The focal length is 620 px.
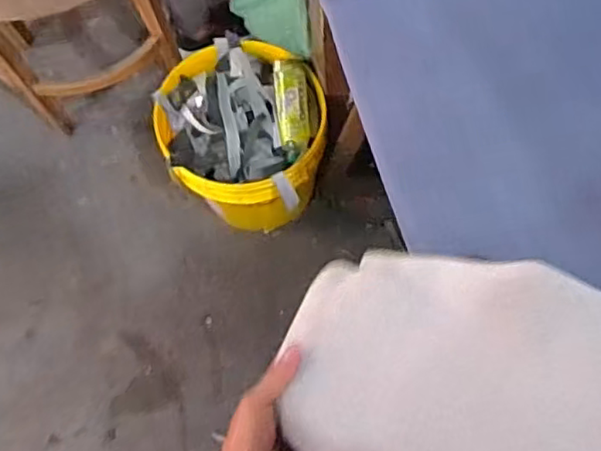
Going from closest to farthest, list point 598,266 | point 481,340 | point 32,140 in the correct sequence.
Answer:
point 481,340
point 598,266
point 32,140

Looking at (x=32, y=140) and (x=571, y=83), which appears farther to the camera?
(x=32, y=140)

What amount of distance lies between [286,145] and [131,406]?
26.58 inches

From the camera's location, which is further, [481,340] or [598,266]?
[598,266]

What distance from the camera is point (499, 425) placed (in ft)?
1.849

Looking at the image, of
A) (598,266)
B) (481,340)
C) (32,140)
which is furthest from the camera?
(32,140)

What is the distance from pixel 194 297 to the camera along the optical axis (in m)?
1.570

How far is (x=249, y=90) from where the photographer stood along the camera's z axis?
1.279m

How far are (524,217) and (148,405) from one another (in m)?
1.018

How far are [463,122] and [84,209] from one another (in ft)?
3.665

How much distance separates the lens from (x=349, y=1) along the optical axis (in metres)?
0.849

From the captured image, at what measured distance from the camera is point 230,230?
5.161ft

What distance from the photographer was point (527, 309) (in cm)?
61.6

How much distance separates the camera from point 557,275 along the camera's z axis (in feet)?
2.077

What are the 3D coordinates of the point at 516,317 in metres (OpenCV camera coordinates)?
(0.219, 0.093, 0.614)

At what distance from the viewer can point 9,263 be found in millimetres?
1651

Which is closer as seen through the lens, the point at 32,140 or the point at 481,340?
the point at 481,340

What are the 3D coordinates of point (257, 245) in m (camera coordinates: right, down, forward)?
(-0.090, 0.041, 1.566)

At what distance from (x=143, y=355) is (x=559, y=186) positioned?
3.529 ft

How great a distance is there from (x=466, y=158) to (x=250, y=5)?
2.122ft

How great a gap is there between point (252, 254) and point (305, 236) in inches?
5.22

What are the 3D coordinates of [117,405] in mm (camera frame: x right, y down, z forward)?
(-371, 372, 1506)

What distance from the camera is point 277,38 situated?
1.252 metres
